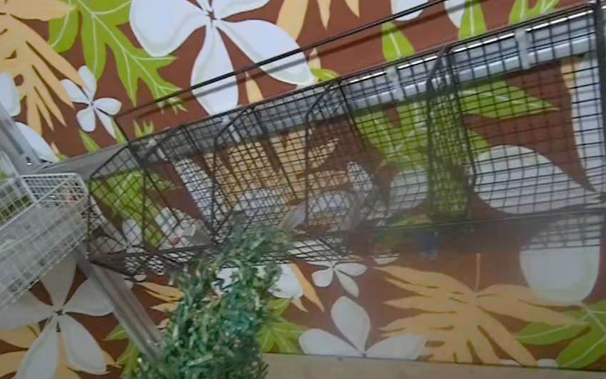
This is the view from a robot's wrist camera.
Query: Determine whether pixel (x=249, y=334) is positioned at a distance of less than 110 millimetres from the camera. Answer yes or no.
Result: No.
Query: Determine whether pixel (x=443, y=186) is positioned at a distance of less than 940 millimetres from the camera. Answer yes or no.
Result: Yes.
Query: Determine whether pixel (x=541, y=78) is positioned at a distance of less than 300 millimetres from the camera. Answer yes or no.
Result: No.
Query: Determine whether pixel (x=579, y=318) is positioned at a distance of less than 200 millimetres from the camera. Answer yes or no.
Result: No.
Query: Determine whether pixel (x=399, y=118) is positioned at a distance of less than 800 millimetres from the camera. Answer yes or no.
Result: Yes.
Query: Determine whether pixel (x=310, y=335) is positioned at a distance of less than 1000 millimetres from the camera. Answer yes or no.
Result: Yes.
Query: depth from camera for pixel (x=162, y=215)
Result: About 776 millimetres.
